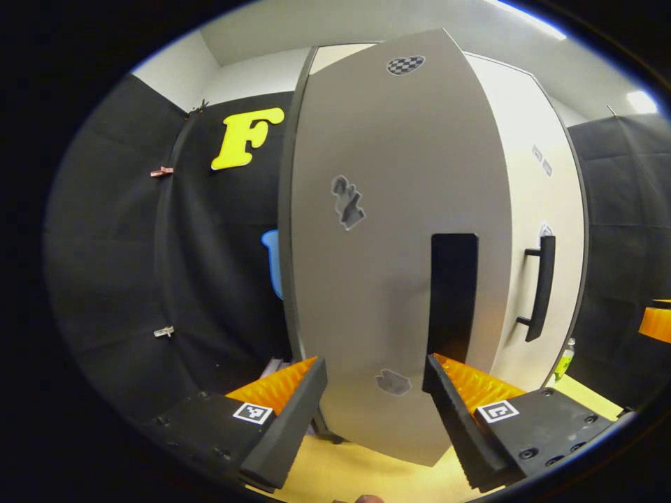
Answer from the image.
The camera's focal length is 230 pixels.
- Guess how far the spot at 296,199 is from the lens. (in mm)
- About 286 millimetres.
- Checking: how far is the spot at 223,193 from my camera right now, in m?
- About 0.784 metres.
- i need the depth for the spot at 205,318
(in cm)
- About 78.9 centimetres.
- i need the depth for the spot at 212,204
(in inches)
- About 30.7 inches.
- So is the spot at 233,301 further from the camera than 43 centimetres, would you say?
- Yep.
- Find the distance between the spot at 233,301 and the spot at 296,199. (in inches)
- About 28.1 inches.
